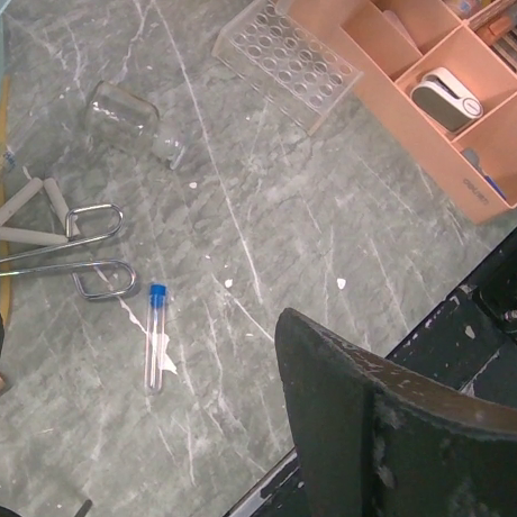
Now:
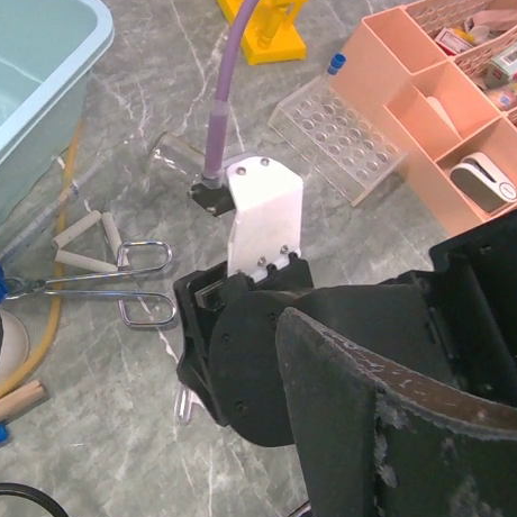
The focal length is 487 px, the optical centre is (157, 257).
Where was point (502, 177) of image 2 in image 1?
[466, 91]
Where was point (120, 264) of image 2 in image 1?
[70, 234]
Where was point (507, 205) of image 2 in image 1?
[472, 122]
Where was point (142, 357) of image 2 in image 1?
[105, 330]
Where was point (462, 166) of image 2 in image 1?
[424, 85]
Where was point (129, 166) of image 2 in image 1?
[68, 123]
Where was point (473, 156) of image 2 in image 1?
[435, 72]
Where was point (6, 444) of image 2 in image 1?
out of view
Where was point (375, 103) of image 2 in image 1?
[329, 24]
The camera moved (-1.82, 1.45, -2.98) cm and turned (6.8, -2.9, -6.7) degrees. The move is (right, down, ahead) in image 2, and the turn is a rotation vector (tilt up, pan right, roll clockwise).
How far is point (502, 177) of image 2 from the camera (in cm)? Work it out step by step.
Same point in image 1: (466, 91)
Lens distortion: too large to triangulate
Estimated depth ≈ 49.9 cm
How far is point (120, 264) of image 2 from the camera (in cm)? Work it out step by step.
Same point in image 1: (70, 234)
Lens distortion: small
With the camera's turn undone = (70, 234) rotated by (-6.8, 2.9, 6.7) degrees = (95, 283)
Shift in x = 95 - 120 = -25 px
Pixels from centre = 95 - 157 = -62 px
Depth = (focal length × move right - pixels from centre × move ahead) / shift = (487 × (-1.82) - (-62) × (-2.98)) / (-25) = (-886.34 - 184.76) / (-25) = -1071.1 / (-25) = 42.8 cm
